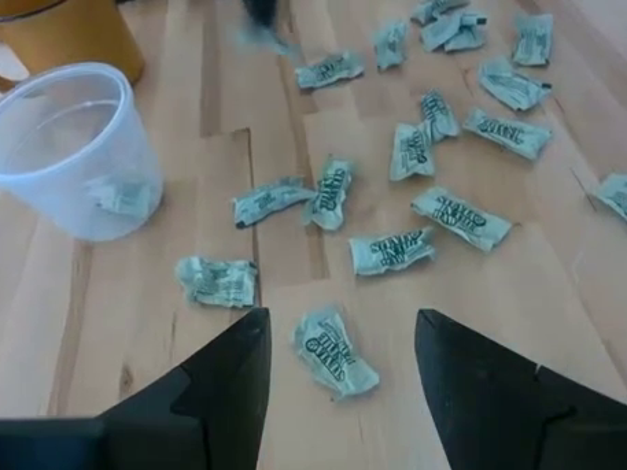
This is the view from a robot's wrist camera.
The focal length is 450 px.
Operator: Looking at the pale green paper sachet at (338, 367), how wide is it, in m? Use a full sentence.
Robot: The real-world width of the pale green paper sachet at (338, 367) is close to 0.025 m.
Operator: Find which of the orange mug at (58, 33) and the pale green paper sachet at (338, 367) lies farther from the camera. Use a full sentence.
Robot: Given the orange mug at (58, 33) and the pale green paper sachet at (338, 367), the farther one from the lens is the orange mug.
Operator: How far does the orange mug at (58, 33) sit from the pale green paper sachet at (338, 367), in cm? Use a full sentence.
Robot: The 3D distance between the pale green paper sachet at (338, 367) and the orange mug at (58, 33) comes to 34.3 cm.
